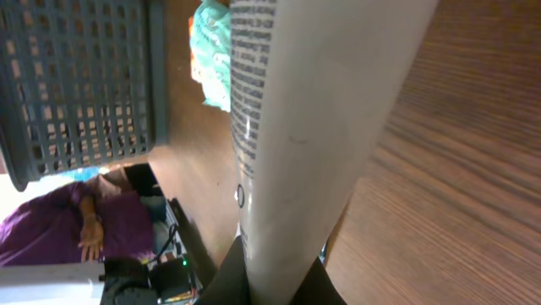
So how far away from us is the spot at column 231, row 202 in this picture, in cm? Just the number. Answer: 37
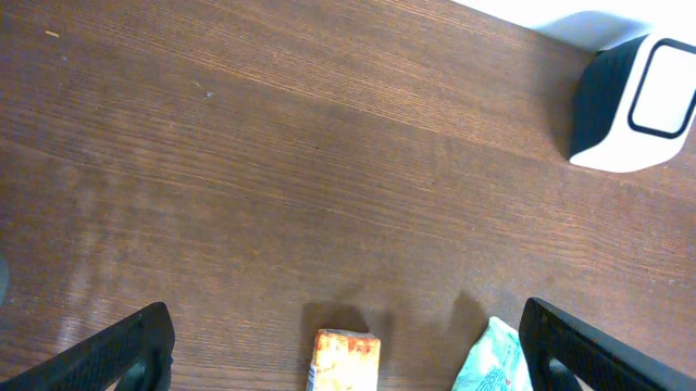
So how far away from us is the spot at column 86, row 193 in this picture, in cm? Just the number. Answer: 28
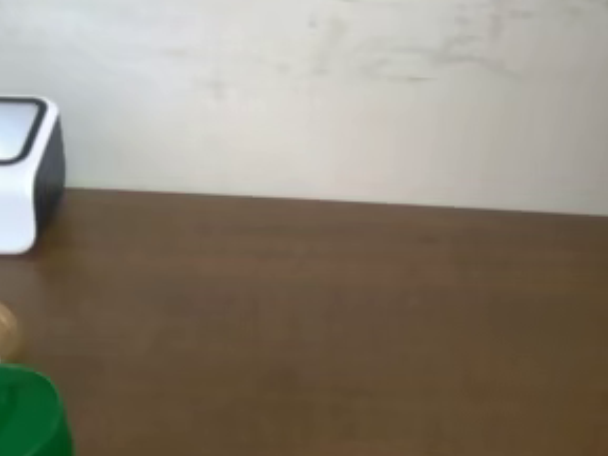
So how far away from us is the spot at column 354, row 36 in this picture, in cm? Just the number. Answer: 57
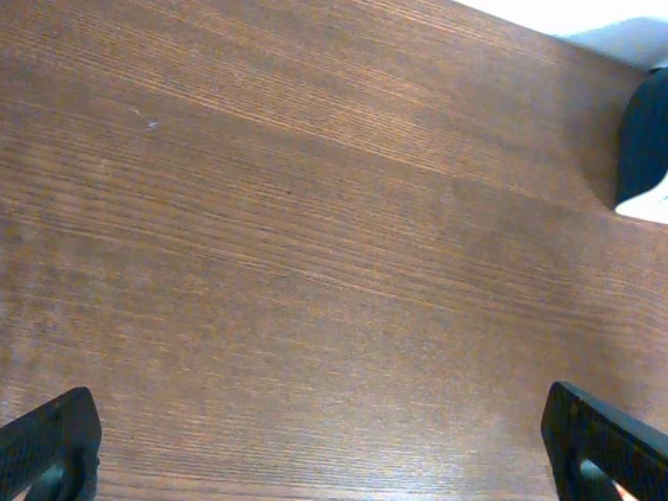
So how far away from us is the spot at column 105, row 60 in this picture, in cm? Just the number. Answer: 30
